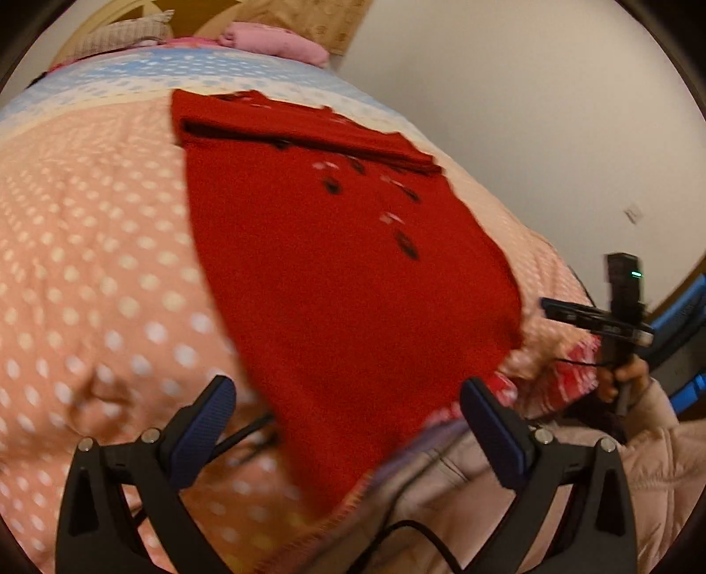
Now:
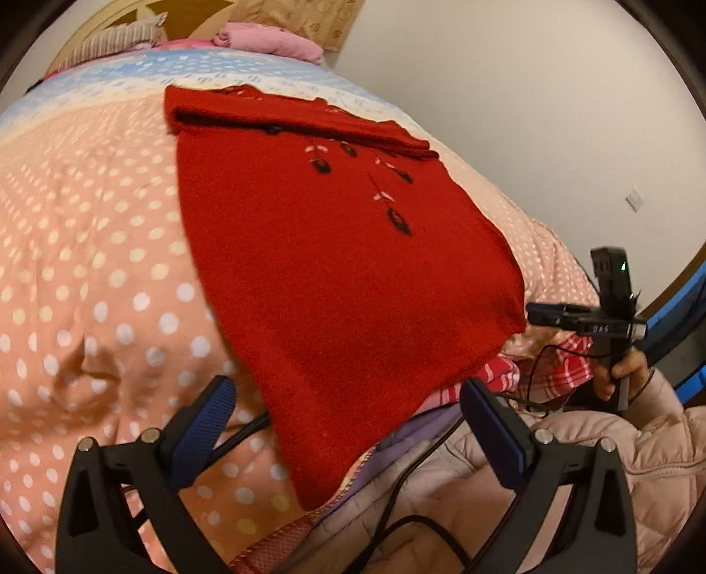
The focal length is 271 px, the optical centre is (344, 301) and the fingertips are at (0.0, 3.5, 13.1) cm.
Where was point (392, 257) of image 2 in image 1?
[399, 280]
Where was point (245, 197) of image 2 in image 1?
[255, 218]
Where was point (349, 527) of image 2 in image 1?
[352, 535]
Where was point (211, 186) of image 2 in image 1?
[220, 205]
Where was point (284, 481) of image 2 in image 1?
[296, 497]
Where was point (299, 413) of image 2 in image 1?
[311, 435]
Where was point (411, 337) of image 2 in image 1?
[416, 357]
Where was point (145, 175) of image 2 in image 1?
[152, 191]
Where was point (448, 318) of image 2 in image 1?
[452, 338]
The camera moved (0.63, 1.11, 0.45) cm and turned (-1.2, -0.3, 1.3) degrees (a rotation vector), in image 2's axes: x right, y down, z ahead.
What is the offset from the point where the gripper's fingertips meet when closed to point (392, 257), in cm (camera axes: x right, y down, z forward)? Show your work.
Match in image 1: (399, 280)
Lens distortion: small
Corrected for the turn = (399, 280) rotated by (1.2, 0.3, -1.3) degrees = (400, 273)
Shift in y = 273 - 257 = 16 px
Pixels from centre = 273 - 301 = -28 px
Depth = (focal length × move down - pixels from centre × move ahead) / shift = (271 × 1.11 - (-28) × 0.45) / 16 = (300.81 - (-12.6)) / 16 = 313.41 / 16 = 19.6 cm
Right of the camera = (x - centre x) × depth / focal length = (392 - 344) × 19.6 / 271 = 3.5 cm
Down from the camera = (y - centre y) × depth / focal length = (257 - 301) × 19.6 / 271 = -3.2 cm
From the fingertips = (right, down, depth) - fingertips = (3.5, -3.2, 19.6) - (0.0, 3.5, 13.1) = (3.5, -6.7, 6.5) cm
Between the fingers? no
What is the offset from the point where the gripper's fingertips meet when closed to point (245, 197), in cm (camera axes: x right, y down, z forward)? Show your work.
Match in image 1: (255, 218)
Lens distortion: too large to triangulate
Depth ≈ 16.3 cm
Right of the camera ≈ -6.6 cm
Down from the camera ≈ -7.0 cm
From the fingertips = (right, down, depth) - fingertips = (-6.6, -7.0, 16.3) - (0.0, 3.5, 13.1) = (-6.6, -10.5, 3.2) cm
Between the fingers? no
